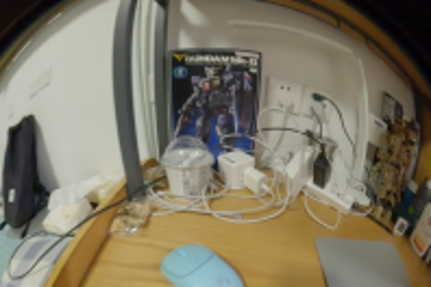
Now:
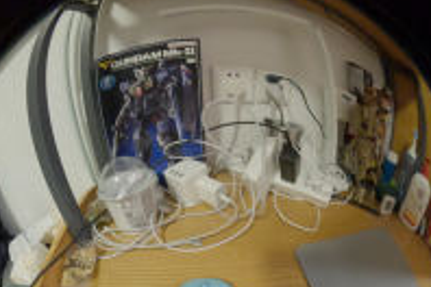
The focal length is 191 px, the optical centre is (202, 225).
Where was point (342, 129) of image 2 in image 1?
[373, 152]
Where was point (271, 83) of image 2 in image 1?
[315, 101]
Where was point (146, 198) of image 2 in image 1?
[203, 173]
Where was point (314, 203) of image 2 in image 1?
[336, 208]
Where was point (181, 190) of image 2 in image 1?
[231, 174]
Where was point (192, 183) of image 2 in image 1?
[240, 170]
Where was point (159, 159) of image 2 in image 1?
[215, 146]
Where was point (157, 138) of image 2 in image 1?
[216, 128]
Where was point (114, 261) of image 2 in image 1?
[165, 218]
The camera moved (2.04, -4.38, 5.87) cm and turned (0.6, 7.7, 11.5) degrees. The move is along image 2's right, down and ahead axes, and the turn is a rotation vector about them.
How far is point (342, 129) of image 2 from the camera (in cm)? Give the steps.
Same point in image 1: (373, 152)
Lens distortion: too large to triangulate
Depth by eye ≈ 37.4 cm
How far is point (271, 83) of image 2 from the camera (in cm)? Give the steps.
Same point in image 1: (315, 101)
Lens distortion: too large to triangulate
Depth by eye ≈ 30.7 cm
